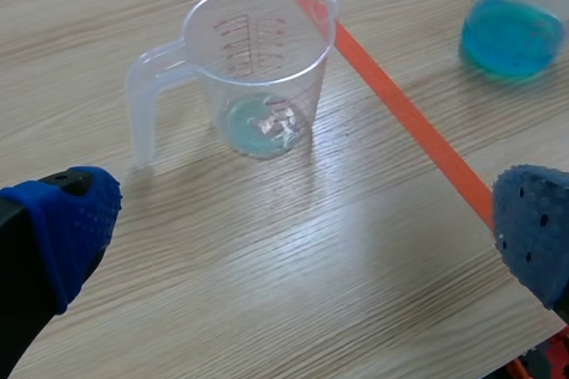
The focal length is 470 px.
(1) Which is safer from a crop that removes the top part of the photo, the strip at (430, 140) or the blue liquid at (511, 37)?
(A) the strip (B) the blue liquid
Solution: A
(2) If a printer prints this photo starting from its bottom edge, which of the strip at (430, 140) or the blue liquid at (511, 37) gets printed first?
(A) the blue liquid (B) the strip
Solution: B
